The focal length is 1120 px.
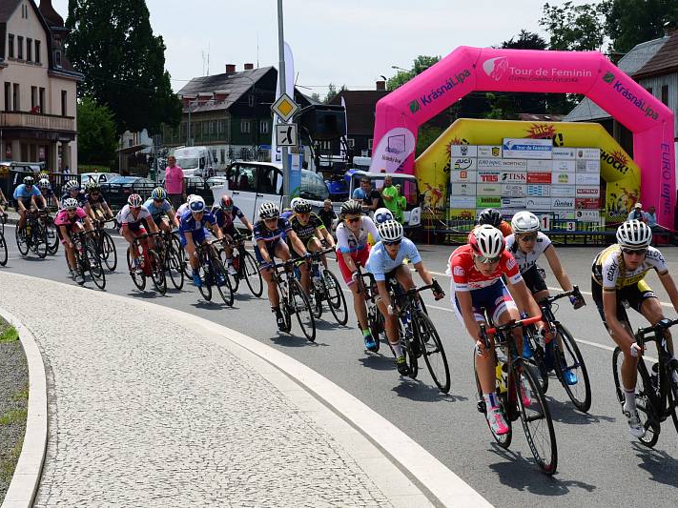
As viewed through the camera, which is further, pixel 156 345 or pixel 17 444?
pixel 156 345

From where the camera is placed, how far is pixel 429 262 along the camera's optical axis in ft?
80.6

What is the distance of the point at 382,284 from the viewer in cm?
1036

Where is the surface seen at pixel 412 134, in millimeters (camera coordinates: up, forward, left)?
(3144, 29471, -1936)

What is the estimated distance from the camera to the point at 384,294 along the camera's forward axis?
33.9 feet

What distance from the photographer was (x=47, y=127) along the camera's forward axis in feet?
234

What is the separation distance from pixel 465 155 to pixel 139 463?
24649mm

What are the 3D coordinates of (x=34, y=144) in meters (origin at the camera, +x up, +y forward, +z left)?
(7.01, 71.58, 19.44)

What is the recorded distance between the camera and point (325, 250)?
46.5 ft

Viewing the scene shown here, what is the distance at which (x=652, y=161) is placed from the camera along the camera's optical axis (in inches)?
1232

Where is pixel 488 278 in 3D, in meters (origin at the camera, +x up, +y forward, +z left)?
(-0.18, 8.18, -1.10)

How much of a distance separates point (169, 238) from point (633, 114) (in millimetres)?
16616

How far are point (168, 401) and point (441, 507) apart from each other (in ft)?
11.2

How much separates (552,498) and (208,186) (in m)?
40.0

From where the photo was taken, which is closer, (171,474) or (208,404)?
(171,474)

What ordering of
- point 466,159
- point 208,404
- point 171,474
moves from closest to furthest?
1. point 171,474
2. point 208,404
3. point 466,159

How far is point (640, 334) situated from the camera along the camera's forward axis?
729cm

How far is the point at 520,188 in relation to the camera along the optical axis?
31245mm

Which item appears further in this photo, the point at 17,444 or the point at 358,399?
the point at 358,399

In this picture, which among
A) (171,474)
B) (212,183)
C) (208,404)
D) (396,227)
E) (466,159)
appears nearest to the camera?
(171,474)

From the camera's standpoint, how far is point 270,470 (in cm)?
669

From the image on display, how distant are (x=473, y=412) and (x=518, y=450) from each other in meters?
1.28

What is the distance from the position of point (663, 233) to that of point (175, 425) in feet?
84.3
